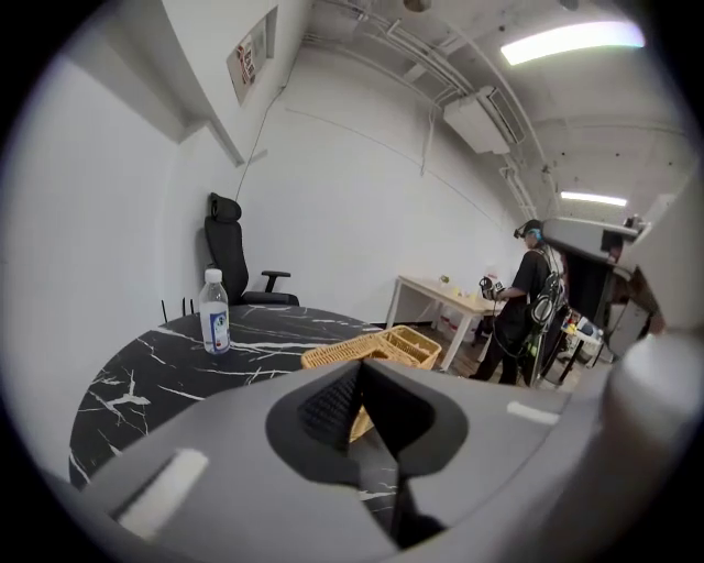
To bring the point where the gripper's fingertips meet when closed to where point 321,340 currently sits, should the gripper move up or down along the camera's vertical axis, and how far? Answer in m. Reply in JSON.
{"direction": "down", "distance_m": 0.123}

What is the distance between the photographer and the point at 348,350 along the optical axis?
0.903ft

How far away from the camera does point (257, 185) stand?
1.165 meters

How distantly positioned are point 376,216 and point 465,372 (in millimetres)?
1907

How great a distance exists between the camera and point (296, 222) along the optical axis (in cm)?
137.0

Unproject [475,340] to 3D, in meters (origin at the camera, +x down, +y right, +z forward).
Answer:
(0.949, 1.845, 2.076)

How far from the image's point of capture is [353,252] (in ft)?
5.372

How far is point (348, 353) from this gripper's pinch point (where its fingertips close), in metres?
0.175

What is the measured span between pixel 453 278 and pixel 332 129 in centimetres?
253.3

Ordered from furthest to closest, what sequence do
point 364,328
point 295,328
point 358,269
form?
1. point 358,269
2. point 364,328
3. point 295,328

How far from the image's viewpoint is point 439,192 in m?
1.872

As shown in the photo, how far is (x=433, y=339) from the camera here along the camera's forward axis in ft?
6.654

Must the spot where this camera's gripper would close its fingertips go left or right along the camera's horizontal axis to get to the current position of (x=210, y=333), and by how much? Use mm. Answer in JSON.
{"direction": "left", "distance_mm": 294}

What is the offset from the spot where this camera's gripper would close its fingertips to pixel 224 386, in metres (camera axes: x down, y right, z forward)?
(0.138, -0.234, 0.105)

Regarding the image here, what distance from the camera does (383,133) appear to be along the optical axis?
55.48 inches

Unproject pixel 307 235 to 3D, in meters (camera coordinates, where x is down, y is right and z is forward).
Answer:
(-0.379, -0.416, 1.434)

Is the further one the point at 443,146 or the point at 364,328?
the point at 443,146

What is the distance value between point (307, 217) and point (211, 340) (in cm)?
132.0

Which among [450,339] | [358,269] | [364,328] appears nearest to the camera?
[364,328]

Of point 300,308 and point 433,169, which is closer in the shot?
point 300,308

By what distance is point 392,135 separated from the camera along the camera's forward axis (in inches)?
57.04

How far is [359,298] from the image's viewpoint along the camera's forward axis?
5.872 ft

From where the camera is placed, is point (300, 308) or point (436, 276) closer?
point (300, 308)

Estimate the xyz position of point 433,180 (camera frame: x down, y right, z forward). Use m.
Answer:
(-1.227, 1.014, 1.791)

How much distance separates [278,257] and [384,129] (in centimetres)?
173.0

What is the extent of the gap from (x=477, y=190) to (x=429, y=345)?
10.019 feet

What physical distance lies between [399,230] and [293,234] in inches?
44.67
